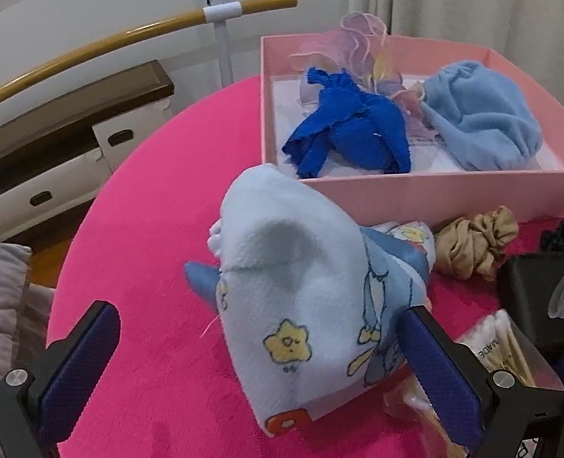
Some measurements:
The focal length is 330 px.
Of the pair the spot at 248,40 and the spot at 207,192, the one farther out is the spot at 248,40.
The segment joining the spot at 207,192 and the spot at 316,422 has a length of 6.5 in.
Comparing the spot at 119,142 with the spot at 316,422, the object at greater depth is the spot at 119,142.
Relative to the camera, the spot at 460,296 sits at a depth of 6.6 in.
